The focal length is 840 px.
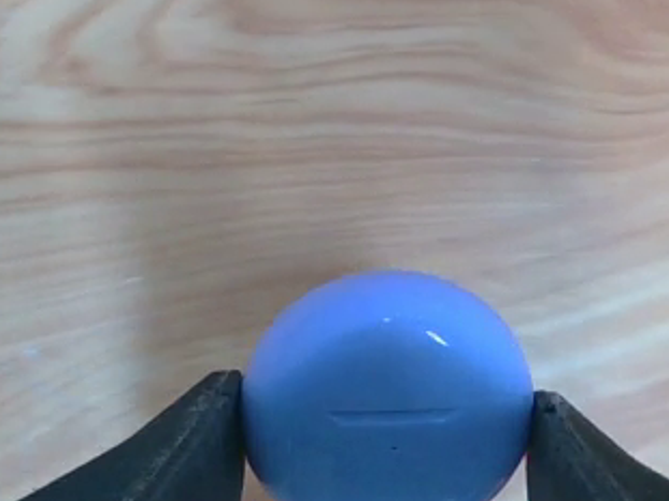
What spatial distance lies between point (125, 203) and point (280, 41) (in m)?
0.046

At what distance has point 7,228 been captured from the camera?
173 mm

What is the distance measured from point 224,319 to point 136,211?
0.093 ft

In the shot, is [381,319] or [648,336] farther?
[648,336]

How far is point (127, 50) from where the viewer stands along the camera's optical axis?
175 millimetres

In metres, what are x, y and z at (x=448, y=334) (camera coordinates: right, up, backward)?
(0.017, -0.013, -0.127)

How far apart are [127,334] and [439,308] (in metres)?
0.075

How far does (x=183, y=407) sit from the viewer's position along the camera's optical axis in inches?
5.14

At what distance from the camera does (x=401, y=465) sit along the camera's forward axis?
0.426 ft

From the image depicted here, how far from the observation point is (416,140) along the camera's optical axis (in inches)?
7.11

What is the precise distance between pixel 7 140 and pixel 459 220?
3.69 inches

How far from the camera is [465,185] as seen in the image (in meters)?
0.182

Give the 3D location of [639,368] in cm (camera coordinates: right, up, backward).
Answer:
(6.9, -2.7, -18.5)

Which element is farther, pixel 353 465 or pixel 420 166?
pixel 420 166

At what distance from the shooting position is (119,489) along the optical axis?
9.6cm

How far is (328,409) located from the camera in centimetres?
12.8

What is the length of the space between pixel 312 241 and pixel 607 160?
68mm

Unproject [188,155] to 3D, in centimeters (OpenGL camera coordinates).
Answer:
(-3.0, 1.9, -17.6)

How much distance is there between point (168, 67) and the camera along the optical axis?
0.578 feet

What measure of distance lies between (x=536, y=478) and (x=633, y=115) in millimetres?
94
